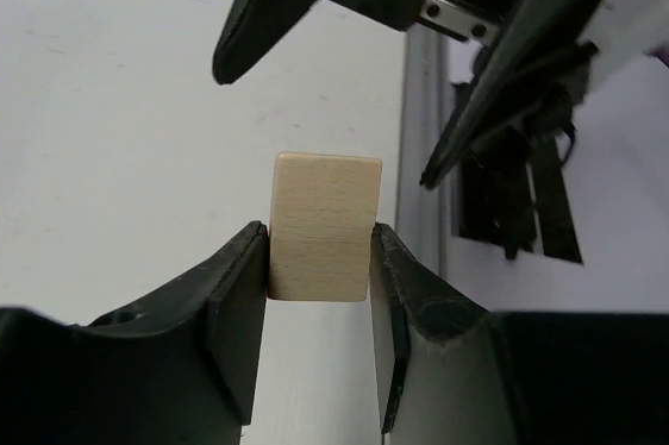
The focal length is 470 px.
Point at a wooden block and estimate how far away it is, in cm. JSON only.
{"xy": [325, 198], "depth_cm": 13.3}
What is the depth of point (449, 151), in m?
0.129
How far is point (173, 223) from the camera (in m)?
0.385
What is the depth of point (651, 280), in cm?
42.0
